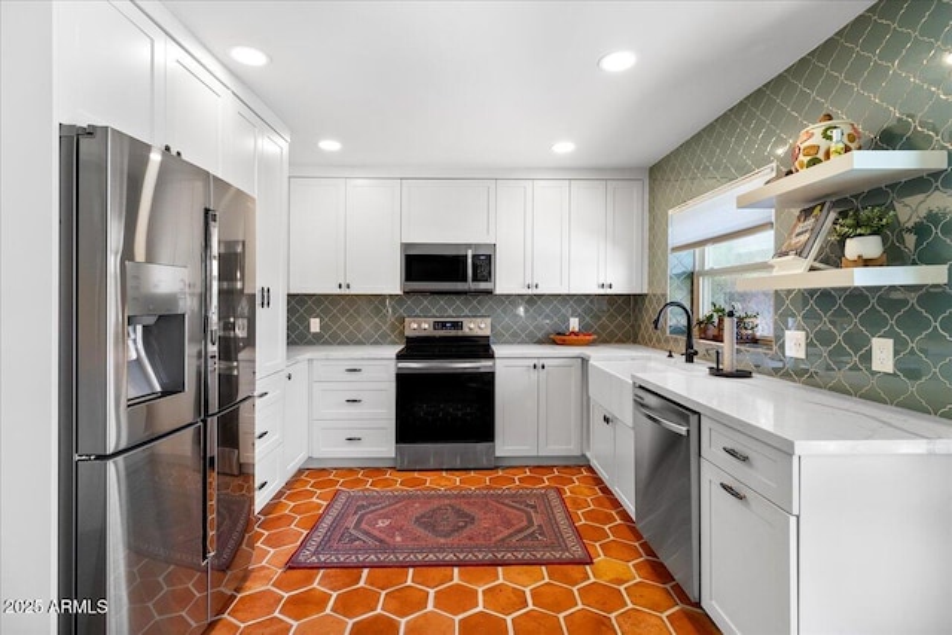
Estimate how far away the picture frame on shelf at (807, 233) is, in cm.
173.2
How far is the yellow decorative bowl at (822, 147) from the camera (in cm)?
162.5
